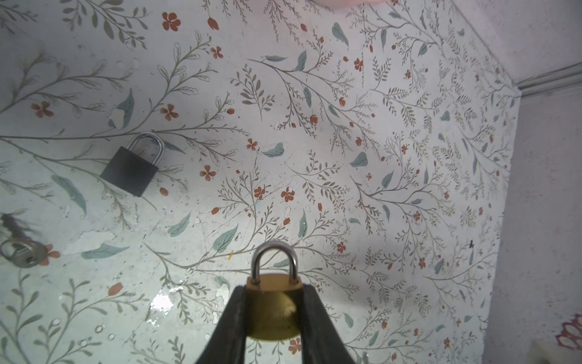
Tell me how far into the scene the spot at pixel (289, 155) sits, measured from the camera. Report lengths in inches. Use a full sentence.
Along the camera's viewing axis, the spot at pixel (289, 155) is 9.5 in out.
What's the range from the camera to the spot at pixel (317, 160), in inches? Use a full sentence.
The estimated depth of the spot at pixel (317, 160) from the camera is 10.1 in.
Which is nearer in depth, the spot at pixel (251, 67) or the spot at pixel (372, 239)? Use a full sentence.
Measured from the camera, the closer of the spot at pixel (251, 67) and the spot at pixel (372, 239) is the spot at pixel (251, 67).
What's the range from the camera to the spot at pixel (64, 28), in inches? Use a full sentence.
The camera's distance to the spot at pixel (64, 28) comes out to 6.3 in.
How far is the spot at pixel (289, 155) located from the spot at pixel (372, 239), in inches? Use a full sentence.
The straight-line distance between the spot at pixel (289, 155) and the spot at pixel (372, 239) is 6.9 in.
